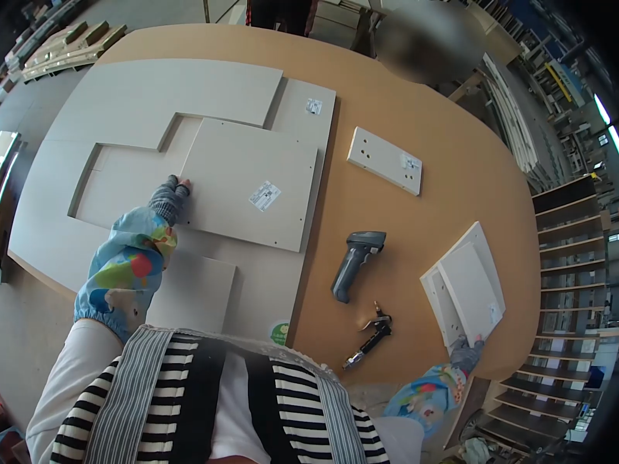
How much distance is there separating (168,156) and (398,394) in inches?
29.41

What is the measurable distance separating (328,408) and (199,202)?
420 millimetres

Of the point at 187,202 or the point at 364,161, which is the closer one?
the point at 187,202

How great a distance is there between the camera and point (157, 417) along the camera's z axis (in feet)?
0.36

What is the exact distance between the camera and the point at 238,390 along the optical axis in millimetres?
180

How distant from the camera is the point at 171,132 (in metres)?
0.47

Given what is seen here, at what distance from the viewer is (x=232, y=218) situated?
1.483 ft

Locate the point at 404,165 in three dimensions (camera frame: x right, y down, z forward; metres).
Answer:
(0.272, -0.189, 0.615)

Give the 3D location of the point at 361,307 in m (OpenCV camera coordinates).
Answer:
(0.123, 0.173, 0.520)

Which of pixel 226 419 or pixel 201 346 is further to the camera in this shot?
pixel 201 346

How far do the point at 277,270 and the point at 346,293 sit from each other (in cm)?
15.4

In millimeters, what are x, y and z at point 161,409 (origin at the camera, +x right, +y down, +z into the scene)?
(-112, 140, 117)

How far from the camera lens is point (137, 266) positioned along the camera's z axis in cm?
27.2

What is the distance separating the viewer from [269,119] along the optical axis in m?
0.54

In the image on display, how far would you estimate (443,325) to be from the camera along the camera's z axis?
0.54m

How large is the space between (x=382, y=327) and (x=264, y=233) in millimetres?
351

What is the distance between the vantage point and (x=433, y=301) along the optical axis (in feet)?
1.82

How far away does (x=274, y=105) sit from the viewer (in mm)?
541

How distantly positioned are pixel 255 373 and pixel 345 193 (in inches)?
17.61

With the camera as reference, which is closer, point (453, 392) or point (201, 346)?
point (201, 346)

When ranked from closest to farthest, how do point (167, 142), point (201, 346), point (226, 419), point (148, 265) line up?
point (226, 419) → point (201, 346) → point (148, 265) → point (167, 142)

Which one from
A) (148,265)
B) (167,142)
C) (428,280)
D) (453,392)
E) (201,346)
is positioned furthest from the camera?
(428,280)

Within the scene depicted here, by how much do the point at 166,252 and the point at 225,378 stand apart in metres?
0.24
